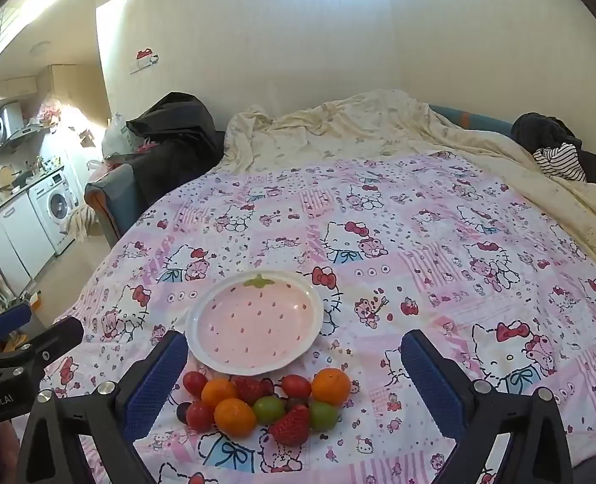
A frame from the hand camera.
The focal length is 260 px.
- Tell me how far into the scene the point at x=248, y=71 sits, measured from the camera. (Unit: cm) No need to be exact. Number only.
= 138
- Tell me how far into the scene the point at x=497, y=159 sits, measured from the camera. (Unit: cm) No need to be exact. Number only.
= 66
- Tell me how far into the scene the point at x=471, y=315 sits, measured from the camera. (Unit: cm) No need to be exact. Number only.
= 29
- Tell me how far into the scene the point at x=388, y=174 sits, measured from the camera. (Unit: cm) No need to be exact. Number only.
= 78
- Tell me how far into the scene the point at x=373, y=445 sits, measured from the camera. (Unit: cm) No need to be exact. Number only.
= 18
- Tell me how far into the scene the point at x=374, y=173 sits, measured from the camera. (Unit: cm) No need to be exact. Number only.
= 79
